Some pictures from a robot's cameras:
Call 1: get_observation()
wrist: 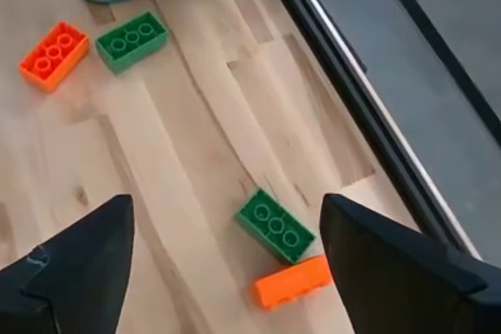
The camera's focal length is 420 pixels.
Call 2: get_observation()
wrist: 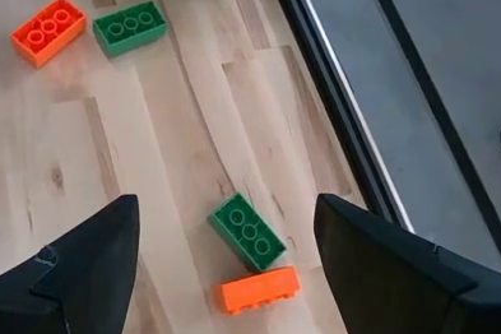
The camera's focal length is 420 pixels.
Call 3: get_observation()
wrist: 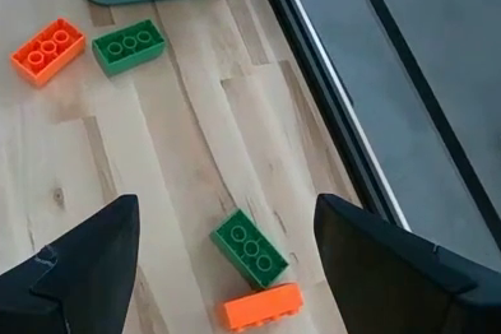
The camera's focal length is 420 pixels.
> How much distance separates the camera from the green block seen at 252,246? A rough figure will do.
36 cm
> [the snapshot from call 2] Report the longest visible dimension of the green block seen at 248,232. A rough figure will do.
7 cm
